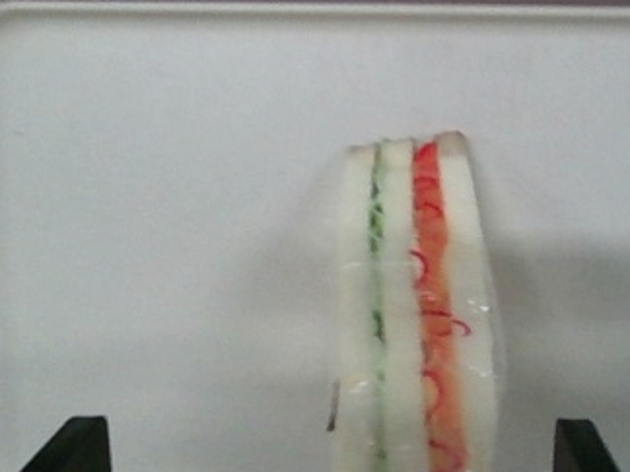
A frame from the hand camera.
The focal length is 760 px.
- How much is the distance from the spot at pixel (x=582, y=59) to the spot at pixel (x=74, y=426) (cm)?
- approx. 22.3 centimetres
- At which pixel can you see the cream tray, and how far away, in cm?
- (x=119, y=201), 31.3 centimetres
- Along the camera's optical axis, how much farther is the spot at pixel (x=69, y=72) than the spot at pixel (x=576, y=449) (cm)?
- approx. 17.7 centimetres
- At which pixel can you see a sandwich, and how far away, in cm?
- (x=419, y=342), 23.7 centimetres
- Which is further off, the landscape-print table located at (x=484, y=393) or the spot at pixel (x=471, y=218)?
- I'd need a view that shows the landscape-print table, and this one doesn't.
